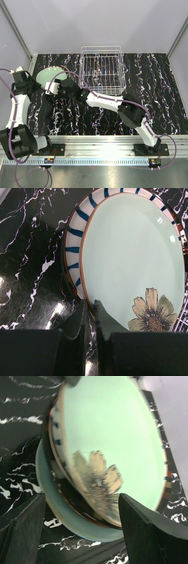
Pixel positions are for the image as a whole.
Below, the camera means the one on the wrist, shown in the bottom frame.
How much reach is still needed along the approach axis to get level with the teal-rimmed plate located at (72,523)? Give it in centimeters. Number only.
3.2
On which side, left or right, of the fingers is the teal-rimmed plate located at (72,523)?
left
